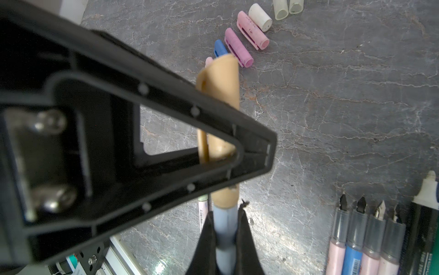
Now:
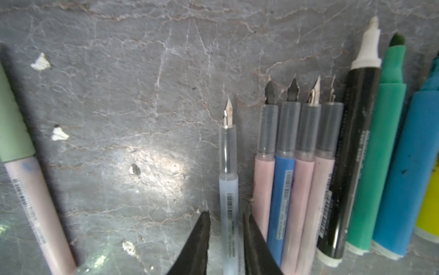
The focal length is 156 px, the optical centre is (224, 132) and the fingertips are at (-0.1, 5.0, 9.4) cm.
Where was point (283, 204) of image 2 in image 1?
out of view
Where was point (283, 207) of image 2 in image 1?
out of view
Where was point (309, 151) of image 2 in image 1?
[375, 251]
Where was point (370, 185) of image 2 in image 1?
out of view
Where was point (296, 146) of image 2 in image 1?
[364, 244]
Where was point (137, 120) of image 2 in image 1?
[257, 195]
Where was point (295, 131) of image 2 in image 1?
[363, 233]
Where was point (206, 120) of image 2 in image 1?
[297, 205]
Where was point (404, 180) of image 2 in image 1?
out of view
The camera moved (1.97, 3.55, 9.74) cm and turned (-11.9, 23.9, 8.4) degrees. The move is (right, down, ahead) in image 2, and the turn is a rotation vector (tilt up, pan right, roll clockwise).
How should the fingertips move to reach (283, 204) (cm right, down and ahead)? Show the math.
Same point in image 1: out of view, so can't triangulate
Estimated depth ~ 9.4 cm
Right of the camera ~ 3.5 cm
Down from the camera ~ 4.1 cm
Offset = (right, down, depth) - fingertips = (3.5, 4.1, 9.4) - (-0.1, 5.0, 9.4) = (3.6, -0.9, 0.0) cm
Between the fingers? maybe
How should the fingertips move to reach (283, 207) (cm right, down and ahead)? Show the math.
Same point in image 1: out of view, so can't triangulate
Estimated depth ~ 9.4 cm
Right of the camera ~ 3.5 cm
Down from the camera ~ 4.2 cm
Offset = (right, down, depth) - fingertips = (3.5, 4.2, 9.4) - (-0.1, 5.0, 9.4) = (3.6, -0.8, 0.0) cm
Between the fingers? maybe
